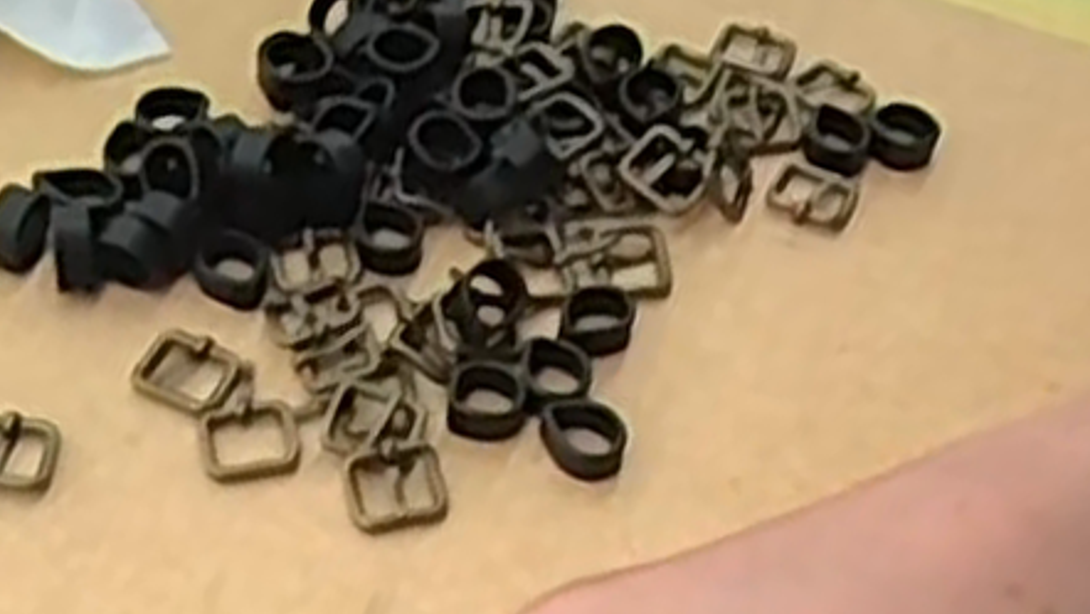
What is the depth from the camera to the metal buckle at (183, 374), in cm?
40.2
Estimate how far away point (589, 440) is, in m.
0.394
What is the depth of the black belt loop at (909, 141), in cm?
47.3
